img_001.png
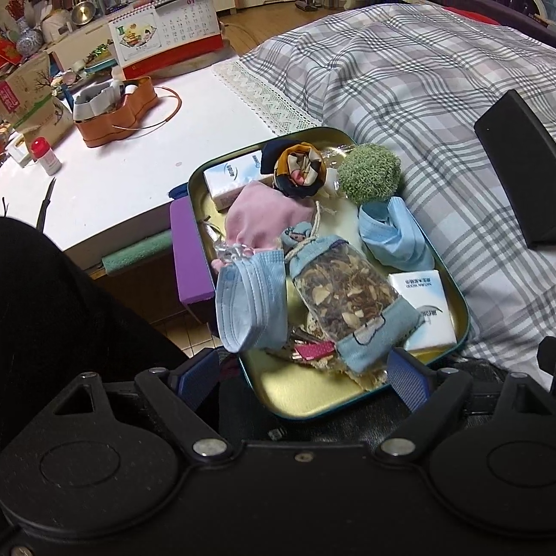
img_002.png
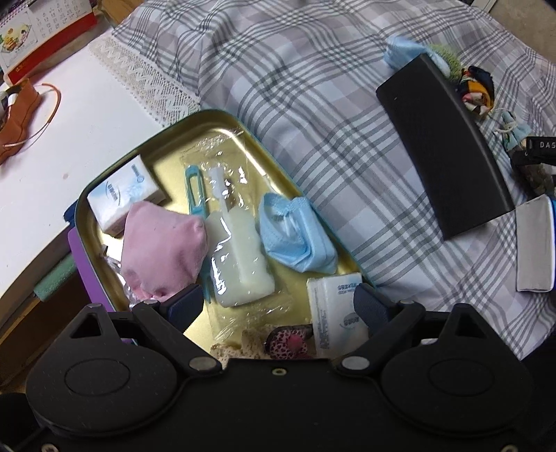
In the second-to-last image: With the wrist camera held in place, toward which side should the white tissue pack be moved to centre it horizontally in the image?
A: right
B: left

B

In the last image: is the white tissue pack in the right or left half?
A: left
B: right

A

